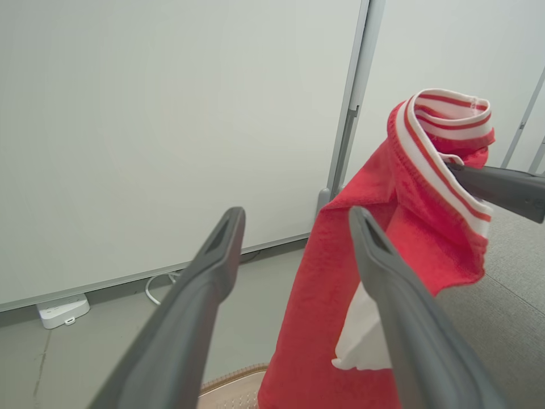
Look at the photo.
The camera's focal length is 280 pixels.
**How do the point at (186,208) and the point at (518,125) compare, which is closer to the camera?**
The point at (186,208)

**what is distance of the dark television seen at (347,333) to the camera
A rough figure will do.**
This photo doesn't show any dark television.

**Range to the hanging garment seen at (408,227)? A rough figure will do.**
16 centimeters

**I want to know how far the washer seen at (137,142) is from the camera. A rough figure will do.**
I can't tell, because I don't see any washer.

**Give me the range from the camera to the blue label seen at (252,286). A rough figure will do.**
I'd need a view that shows the blue label, and this one doesn't.

